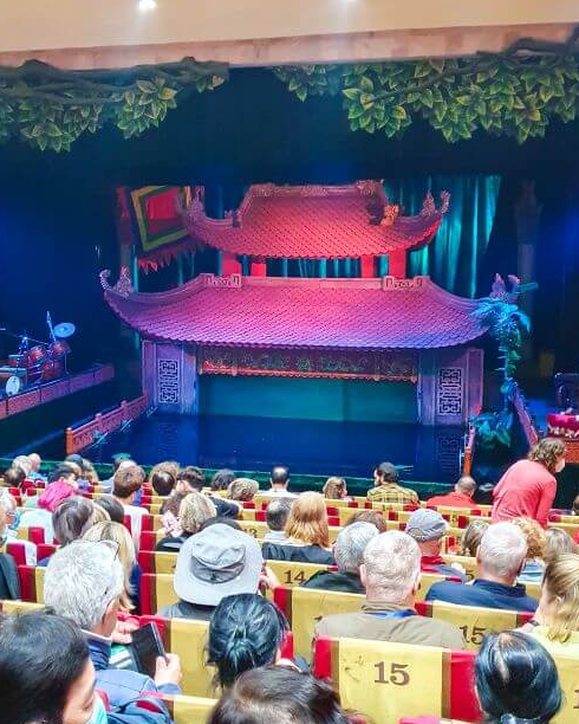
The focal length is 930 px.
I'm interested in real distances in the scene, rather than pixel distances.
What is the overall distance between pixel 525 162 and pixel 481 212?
355cm

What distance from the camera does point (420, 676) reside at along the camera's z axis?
90.5 inches

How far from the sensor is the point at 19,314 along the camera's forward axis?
15899 millimetres

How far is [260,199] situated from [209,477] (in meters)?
6.15

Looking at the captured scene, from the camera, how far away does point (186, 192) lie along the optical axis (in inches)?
608

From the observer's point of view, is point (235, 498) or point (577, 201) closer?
point (235, 498)

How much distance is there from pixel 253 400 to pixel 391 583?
13.1 m

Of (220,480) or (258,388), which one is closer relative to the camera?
(220,480)

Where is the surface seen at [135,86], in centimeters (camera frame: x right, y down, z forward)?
(-186, -329, 1124)

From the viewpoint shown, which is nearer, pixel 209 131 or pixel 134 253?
pixel 209 131

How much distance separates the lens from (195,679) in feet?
8.67

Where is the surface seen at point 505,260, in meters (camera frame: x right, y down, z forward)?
(3.38, -1.58, 14.72)

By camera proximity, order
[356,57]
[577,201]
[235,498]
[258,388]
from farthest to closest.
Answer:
1. [258,388]
2. [577,201]
3. [356,57]
4. [235,498]

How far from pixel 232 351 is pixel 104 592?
43.8 feet

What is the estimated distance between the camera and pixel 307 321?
1501cm

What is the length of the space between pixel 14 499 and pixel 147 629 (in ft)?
12.8

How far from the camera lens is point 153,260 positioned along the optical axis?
635 inches

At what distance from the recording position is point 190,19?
34.9 feet

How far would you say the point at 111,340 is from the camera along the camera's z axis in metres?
16.7

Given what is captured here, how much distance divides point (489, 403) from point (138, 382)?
20.9 ft

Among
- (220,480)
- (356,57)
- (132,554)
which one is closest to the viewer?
(132,554)

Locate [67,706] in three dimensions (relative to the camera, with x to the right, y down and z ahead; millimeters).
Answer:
(-347, 540, 1416)

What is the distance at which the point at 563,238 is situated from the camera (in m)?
13.9
